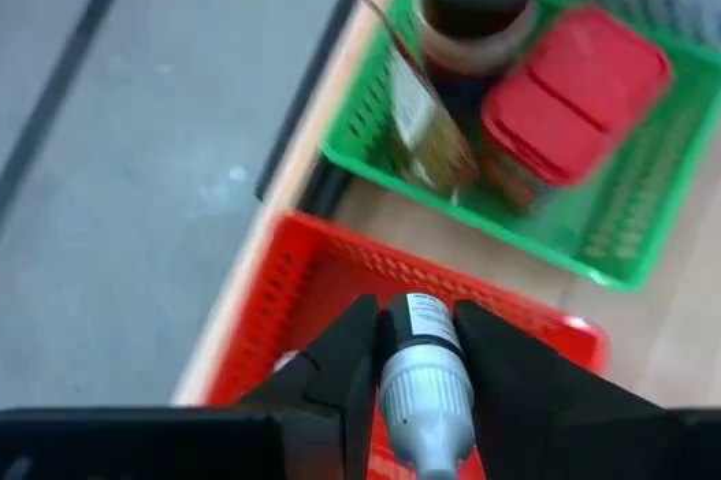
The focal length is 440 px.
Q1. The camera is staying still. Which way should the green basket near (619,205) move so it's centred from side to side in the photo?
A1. Left

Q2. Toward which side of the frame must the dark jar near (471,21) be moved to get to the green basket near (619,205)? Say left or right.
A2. Right

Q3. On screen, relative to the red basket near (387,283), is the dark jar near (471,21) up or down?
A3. Up

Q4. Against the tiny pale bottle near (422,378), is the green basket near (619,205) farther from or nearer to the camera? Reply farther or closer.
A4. Farther

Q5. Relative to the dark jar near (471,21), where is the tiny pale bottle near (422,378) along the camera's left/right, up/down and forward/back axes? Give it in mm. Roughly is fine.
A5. 26 mm to the left / 101 mm down / 79 mm back

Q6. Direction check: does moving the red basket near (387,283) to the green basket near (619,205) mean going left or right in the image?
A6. Right

